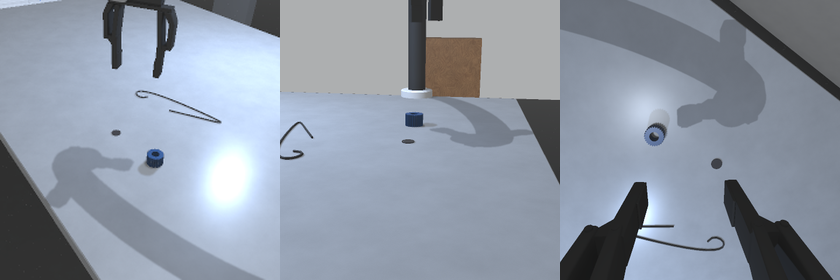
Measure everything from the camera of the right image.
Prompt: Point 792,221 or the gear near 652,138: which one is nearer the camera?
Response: gear near 652,138

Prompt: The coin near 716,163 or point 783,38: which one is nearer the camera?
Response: coin near 716,163

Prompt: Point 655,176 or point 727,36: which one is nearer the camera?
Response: point 727,36

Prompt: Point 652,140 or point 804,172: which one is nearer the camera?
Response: point 652,140

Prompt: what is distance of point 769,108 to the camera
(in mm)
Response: 357

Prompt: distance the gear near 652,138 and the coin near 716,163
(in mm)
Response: 132

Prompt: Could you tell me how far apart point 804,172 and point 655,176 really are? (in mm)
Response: 298

